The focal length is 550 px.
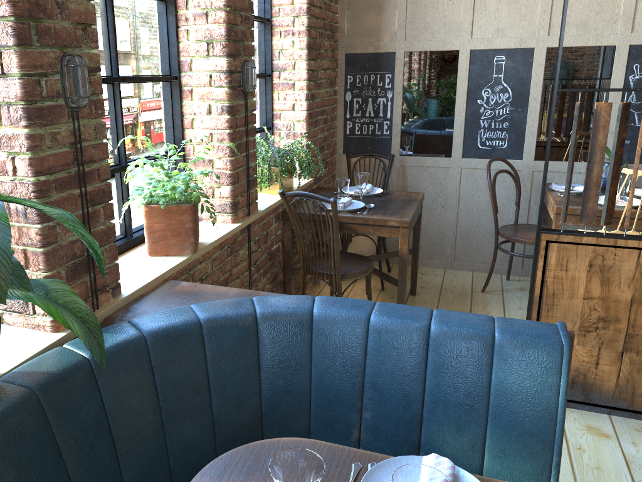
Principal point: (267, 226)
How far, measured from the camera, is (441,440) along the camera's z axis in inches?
60.7

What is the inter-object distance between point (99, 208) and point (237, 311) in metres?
0.52

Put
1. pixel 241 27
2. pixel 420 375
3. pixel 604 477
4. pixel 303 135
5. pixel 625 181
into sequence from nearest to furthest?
pixel 420 375 → pixel 604 477 → pixel 241 27 → pixel 625 181 → pixel 303 135

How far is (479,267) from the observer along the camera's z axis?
168 inches

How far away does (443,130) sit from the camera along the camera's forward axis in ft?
13.5

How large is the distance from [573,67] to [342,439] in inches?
127

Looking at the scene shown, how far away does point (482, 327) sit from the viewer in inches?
60.3

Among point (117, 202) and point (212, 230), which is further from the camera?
point (212, 230)

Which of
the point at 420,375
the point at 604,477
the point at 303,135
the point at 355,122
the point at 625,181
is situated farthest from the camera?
the point at 355,122

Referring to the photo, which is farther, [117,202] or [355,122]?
[355,122]

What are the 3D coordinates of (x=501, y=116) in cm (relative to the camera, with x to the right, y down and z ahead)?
(166, -79, 394)

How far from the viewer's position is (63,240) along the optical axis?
1.56m

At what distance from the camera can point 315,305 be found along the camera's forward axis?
5.57 ft

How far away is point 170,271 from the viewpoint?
2050mm

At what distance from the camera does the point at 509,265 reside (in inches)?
158

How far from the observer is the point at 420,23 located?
397cm

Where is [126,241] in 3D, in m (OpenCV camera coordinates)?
(-0.58, 0.06, 2.25)

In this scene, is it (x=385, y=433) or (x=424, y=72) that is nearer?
(x=385, y=433)

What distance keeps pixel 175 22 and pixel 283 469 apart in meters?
2.04

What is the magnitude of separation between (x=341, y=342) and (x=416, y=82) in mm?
2959

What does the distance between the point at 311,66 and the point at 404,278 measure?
4.93ft

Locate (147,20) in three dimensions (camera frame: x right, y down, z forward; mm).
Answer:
(-513, -871, 2335)

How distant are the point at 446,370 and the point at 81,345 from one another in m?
1.00
